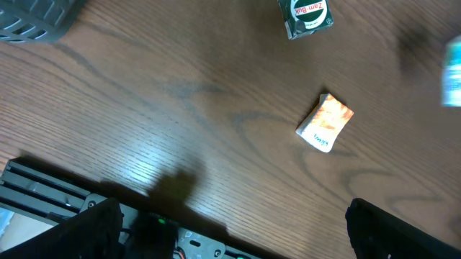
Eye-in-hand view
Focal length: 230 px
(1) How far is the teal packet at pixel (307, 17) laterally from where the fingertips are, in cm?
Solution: Roughly 10.6 cm to the right for the teal packet at pixel (307, 17).
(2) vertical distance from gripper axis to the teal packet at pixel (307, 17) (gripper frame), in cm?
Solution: 7.0 cm up relative to the gripper axis.
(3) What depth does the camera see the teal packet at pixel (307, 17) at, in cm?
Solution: The teal packet at pixel (307, 17) sits about 32.3 cm away.
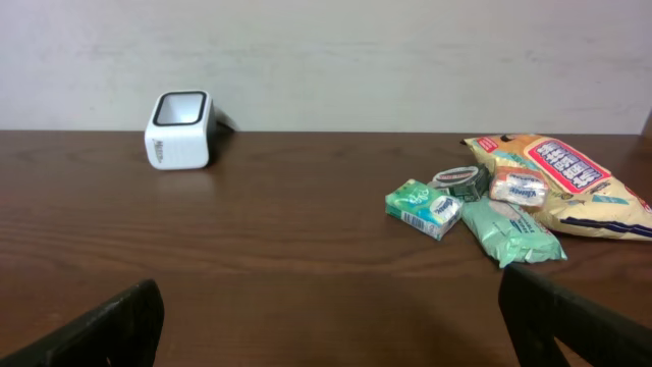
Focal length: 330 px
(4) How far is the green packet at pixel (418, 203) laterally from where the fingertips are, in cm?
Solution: Roughly 10.6 cm to the right for the green packet at pixel (418, 203).
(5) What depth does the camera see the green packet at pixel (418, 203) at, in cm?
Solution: The green packet at pixel (418, 203) sits about 37.5 cm away.
